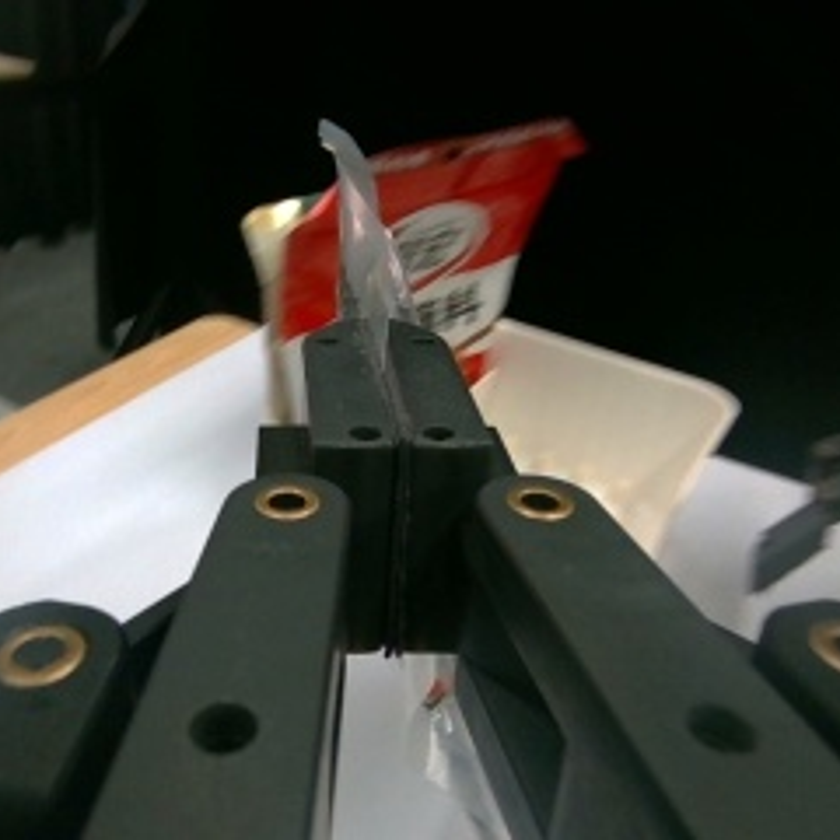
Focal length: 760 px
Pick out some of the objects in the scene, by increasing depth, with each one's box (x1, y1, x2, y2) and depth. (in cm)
- red snack bag: [270, 119, 584, 385], 37.7 cm
- white plastic bin: [472, 318, 738, 556], 45.5 cm

